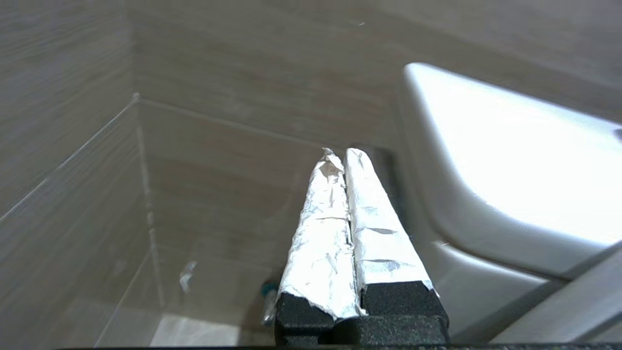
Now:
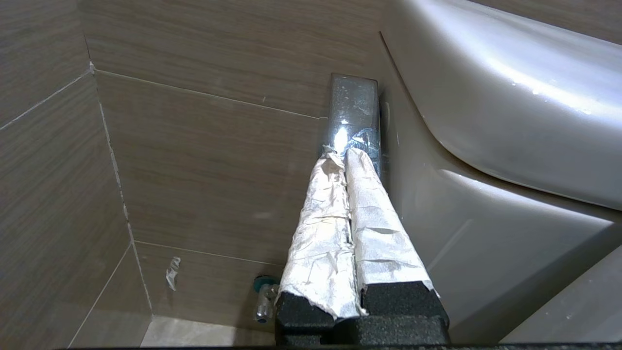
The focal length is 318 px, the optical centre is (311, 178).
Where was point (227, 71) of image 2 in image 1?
[251, 105]
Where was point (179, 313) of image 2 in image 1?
[188, 313]
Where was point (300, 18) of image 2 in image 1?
[316, 67]
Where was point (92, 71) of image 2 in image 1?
[136, 100]
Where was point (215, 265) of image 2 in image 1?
[226, 269]
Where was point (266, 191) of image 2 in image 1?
[277, 206]
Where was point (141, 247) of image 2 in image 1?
[160, 251]
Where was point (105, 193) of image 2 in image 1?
[135, 203]
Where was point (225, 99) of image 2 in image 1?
[248, 128]
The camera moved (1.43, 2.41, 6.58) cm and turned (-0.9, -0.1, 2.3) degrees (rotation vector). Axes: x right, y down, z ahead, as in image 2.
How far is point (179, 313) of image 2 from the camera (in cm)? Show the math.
In image 1: (188, 313)
Lens distortion: small
With the camera's turn undone = (188, 313) rotated by (0.9, 0.1, -2.3) degrees = (195, 312)
Parallax in x = 195 - 179 = 16 px
Pixels from centre = 195 - 311 = -116 px
Depth = (focal length × move right - pixels from centre × move ahead) / parallax = (318 × 1.43 - (-116) × 6.58) / 16 = (454.74 - (-763.28)) / 16 = 1218.02 / 16 = 76.1 cm
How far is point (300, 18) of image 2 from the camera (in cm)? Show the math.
In image 1: (316, 67)
Lens distortion: small
With the camera's turn undone = (316, 67) rotated by (0.9, 0.1, -2.3) degrees = (312, 61)
Parallax in y = 61 - 18 = 43 px
Pixels from centre = 61 - 178 = -117 px
Depth = (focal length × move down - pixels from centre × move ahead) / parallax = (318 × 2.41 - (-117) × 6.58) / 43 = (766.38 - (-769.86)) / 43 = 1536.24 / 43 = 35.7 cm
